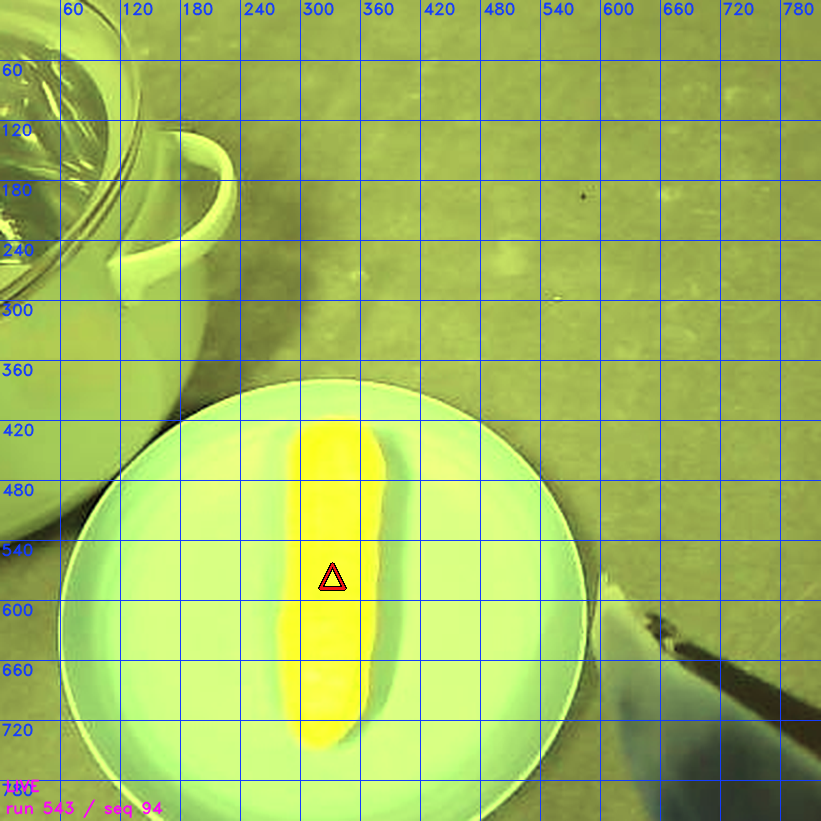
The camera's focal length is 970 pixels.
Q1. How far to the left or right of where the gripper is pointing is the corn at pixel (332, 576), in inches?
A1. right 0.9

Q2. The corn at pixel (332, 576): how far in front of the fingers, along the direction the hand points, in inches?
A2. 7.9

